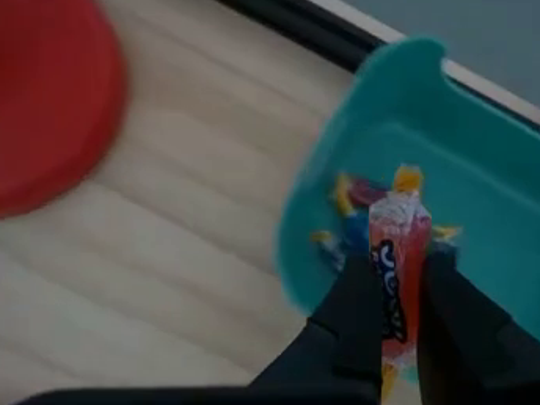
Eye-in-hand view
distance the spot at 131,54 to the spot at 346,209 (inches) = 6.2
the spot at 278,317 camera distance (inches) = 11.3
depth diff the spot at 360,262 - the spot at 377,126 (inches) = -7.8
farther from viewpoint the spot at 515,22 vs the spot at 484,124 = spot at 515,22
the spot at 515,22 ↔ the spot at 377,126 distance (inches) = 45.0
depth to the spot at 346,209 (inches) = 11.2
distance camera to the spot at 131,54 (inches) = 12.2
